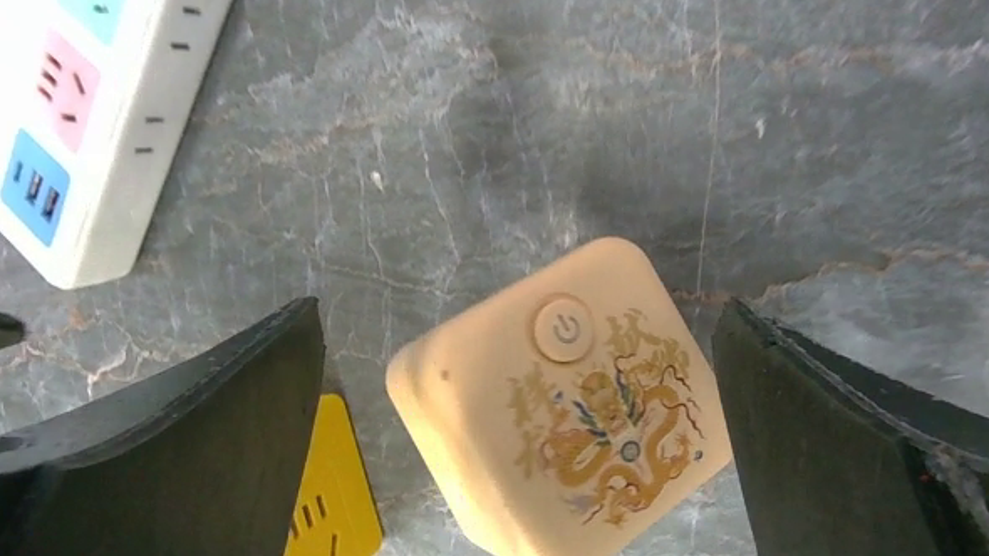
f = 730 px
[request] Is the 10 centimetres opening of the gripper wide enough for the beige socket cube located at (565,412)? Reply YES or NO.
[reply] YES
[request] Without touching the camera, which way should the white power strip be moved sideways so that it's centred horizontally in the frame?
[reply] right
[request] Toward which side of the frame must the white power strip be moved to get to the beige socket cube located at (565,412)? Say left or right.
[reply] right
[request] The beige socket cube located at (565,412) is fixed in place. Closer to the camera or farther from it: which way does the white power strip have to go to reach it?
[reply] closer
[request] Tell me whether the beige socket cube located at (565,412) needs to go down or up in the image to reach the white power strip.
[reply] up
